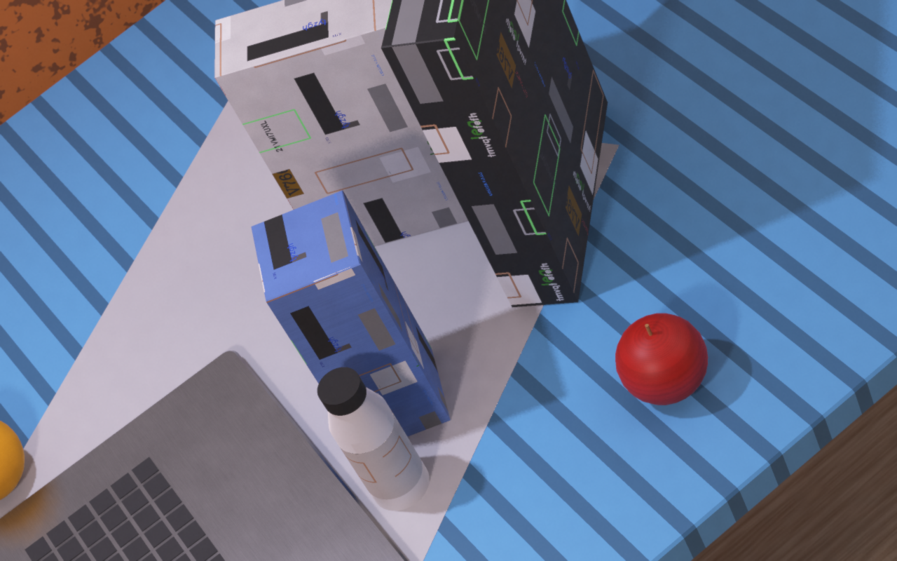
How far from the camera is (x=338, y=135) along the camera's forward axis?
1.604m

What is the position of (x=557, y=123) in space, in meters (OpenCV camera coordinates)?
(0.077, -0.111, 1.583)

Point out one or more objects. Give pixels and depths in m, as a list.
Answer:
- bottle (373, 440): 1.477 m

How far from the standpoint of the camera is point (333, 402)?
1.454m

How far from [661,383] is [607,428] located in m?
0.063

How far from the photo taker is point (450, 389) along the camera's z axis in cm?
158.8

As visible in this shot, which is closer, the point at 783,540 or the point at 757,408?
the point at 757,408

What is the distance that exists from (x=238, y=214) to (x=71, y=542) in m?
0.311

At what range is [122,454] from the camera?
163.6 cm

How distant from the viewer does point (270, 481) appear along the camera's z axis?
1.575m

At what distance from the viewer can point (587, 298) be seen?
1.599 m

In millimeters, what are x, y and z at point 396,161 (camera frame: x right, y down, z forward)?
(-38, -87, 1628)

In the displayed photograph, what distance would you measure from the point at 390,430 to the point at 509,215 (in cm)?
17.1

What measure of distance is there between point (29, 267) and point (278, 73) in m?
0.364

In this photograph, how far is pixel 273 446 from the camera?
1.594 m

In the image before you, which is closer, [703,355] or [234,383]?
[703,355]

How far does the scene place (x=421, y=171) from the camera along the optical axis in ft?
5.374

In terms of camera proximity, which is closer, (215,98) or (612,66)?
(612,66)
